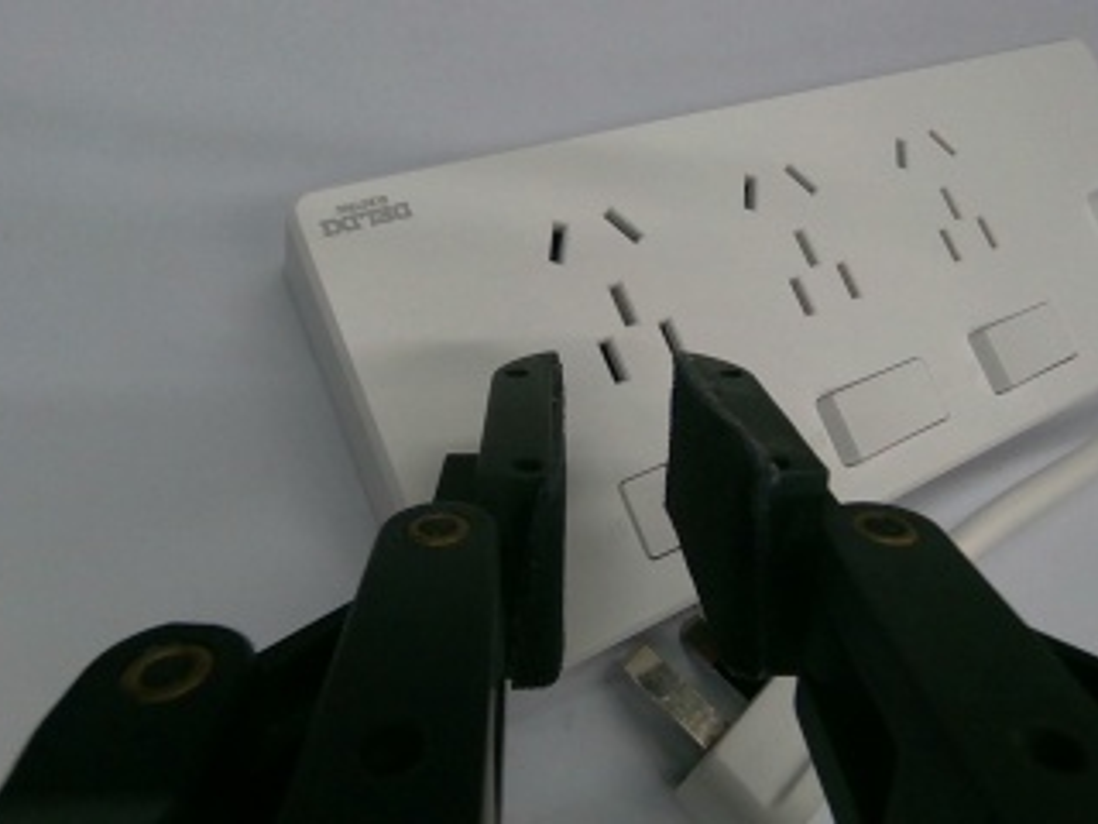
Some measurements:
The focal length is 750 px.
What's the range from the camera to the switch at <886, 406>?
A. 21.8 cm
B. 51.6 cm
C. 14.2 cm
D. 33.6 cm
C. 14.2 cm
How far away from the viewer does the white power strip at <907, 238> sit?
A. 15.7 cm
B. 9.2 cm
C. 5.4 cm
A. 15.7 cm
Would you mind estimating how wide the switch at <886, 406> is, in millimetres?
13 mm.
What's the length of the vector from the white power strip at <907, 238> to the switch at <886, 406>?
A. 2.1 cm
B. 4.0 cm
B. 4.0 cm
